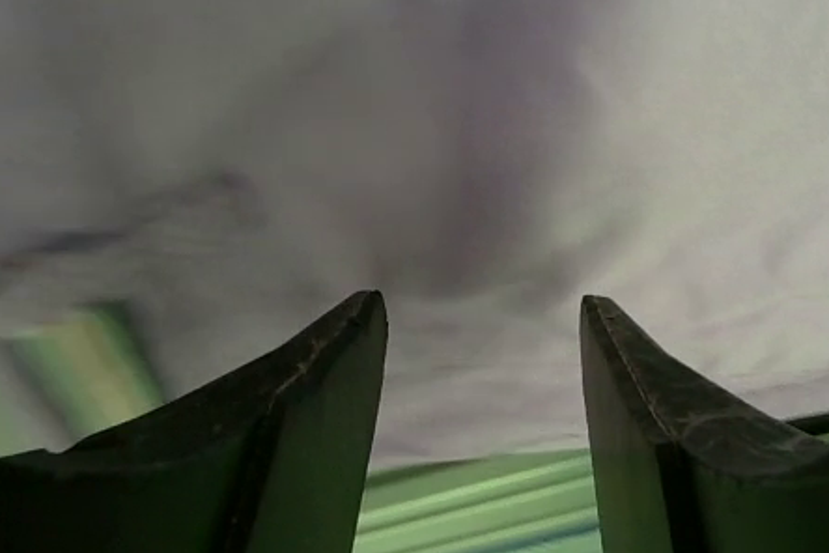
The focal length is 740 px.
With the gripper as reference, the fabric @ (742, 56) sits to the right.
